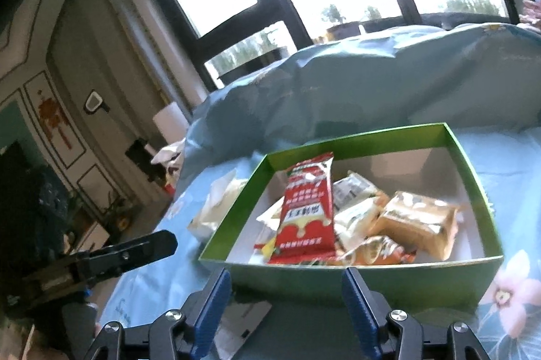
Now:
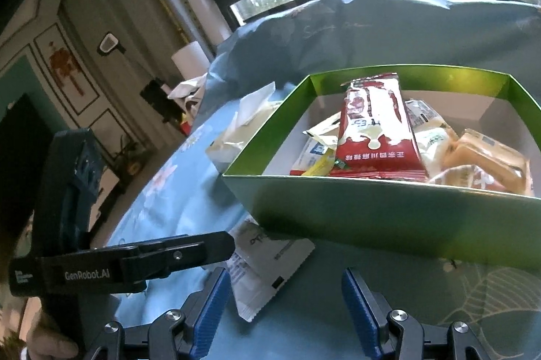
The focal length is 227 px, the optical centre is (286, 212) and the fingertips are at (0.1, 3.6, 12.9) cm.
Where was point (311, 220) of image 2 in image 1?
[265, 288]
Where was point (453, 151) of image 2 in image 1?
[377, 219]
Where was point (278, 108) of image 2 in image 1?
[242, 191]
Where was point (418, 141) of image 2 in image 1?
[340, 221]
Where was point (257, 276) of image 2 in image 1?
[230, 329]
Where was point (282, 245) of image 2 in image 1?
[247, 306]
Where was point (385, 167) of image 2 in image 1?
[308, 251]
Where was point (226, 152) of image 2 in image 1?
[203, 230]
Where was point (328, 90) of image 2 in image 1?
[284, 166]
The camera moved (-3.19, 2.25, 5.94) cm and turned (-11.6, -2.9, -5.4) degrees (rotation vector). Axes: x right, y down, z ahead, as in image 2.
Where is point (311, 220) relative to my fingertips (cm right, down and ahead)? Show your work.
Match in image 1: (265, 288)
Lens distortion: small
Without the rotation = (265, 288) rotated by (11.6, 2.9, 5.4) degrees = (273, 238)
Parallax in x = 273 - 311 = -38 px
Pixels from centre = 273 - 286 = -13 px
Depth = (focal length * move right - pixels from centre * move ahead) / parallax = (227 * (-3.19) - (-13) * 5.94) / (-38) = (-724.13 - (-77.22)) / (-38) = -646.91 / (-38) = 17.0 cm
Right of the camera = (x - centre x) * depth / focal length = (311 - 286) * 17.0 / 227 = 1.9 cm
Down from the camera = (y - centre y) * depth / focal length = (220 - 212) * 17.0 / 227 = 0.6 cm
From the fingertips = (right, down, depth) - fingertips = (1.9, 0.6, 17.0) - (0.1, 3.6, 12.9) = (1.8, -3.0, 4.1) cm
Between the fingers? no
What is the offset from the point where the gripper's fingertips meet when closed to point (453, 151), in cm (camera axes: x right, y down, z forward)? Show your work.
Match in image 1: (377, 219)
Lens distortion: too large to triangulate
Depth by eye ≈ 13.2 cm
Right of the camera ≈ 12.6 cm
Down from the camera ≈ -4.6 cm
From the fingertips = (right, down, depth) - fingertips = (12.6, -4.6, 13.2) - (0.1, 3.6, 12.9) = (12.5, -8.2, 0.3) cm
Between the fingers? no
